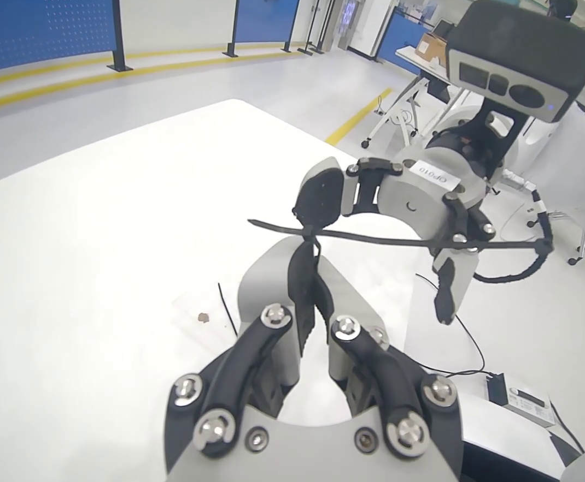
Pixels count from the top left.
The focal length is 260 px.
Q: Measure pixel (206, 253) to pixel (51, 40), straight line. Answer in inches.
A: 89.0 in
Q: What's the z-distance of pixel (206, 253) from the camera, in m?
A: 0.366 m
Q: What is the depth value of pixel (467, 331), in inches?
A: 48.0 in
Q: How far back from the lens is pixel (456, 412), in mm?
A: 62 mm
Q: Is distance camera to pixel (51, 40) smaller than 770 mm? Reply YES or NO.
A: NO
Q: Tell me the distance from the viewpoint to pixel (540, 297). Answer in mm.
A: 1552 mm
